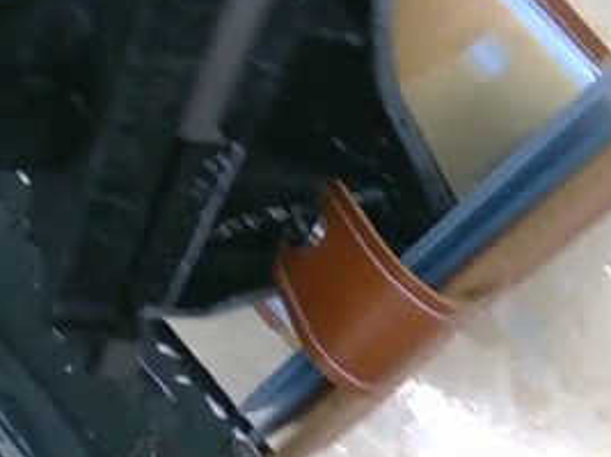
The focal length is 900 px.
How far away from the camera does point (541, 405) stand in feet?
0.74

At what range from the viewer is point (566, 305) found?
8.78 inches

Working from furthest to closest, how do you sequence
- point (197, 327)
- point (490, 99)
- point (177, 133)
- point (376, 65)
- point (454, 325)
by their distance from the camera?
point (197, 327), point (490, 99), point (454, 325), point (376, 65), point (177, 133)

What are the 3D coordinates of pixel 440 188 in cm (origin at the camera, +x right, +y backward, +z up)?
(2.7, -19.4, 0.8)

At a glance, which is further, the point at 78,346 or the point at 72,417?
the point at 72,417

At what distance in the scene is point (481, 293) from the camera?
0.17 meters

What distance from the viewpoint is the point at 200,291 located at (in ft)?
0.56

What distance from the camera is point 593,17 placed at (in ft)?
0.71

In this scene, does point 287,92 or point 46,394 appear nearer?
point 287,92

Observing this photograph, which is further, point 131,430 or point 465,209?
point 131,430

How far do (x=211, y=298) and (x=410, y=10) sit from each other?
9.4cm

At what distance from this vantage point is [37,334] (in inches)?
10.26

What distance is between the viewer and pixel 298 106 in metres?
0.16

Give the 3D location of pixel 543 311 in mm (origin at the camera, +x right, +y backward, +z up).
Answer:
(57, -224, -21)

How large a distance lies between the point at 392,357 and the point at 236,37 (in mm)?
74

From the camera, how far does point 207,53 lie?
0.387ft

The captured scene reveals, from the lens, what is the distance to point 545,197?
0.18m

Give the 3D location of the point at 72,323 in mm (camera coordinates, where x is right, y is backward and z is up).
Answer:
(-37, -139, -15)

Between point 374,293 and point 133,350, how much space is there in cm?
4.7

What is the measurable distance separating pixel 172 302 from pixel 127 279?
0.063 feet

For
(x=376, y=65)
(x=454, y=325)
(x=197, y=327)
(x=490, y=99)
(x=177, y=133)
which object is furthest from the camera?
(x=197, y=327)

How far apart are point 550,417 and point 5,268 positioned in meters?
0.16

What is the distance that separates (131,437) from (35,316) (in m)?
0.05
